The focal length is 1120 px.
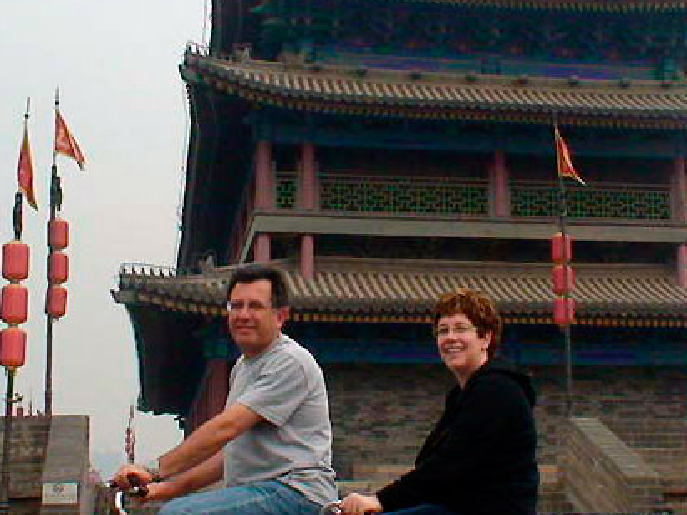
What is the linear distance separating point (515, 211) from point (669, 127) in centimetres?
315

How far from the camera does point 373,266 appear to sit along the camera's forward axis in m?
19.9

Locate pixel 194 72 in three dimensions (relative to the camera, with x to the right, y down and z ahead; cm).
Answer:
(-247, -307, 1888)

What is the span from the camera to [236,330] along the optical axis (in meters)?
3.80

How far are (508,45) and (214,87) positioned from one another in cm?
621

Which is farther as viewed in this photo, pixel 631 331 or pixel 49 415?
pixel 631 331

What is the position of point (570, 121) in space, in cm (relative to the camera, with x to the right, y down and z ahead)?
(405, -243, 1982)

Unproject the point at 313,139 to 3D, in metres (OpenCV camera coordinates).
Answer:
(-0.53, -2.11, 20.17)

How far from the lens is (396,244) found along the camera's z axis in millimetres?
20437

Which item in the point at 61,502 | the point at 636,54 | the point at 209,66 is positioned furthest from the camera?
the point at 636,54

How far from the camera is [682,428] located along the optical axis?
59.7 feet

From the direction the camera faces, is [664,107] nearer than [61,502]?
No

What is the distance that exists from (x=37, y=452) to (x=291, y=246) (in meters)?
7.19

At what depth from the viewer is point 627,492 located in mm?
13052

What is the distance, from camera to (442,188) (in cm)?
2063

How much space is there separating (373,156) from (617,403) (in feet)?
20.8

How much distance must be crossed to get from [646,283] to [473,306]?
17.3 meters

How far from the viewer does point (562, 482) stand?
1502cm

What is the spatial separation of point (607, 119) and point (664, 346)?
13.7ft

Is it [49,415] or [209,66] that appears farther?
[209,66]

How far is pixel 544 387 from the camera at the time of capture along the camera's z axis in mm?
19452

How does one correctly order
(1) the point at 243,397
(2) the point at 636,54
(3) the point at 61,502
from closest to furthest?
(1) the point at 243,397 → (3) the point at 61,502 → (2) the point at 636,54

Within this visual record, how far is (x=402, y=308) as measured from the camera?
17833 millimetres
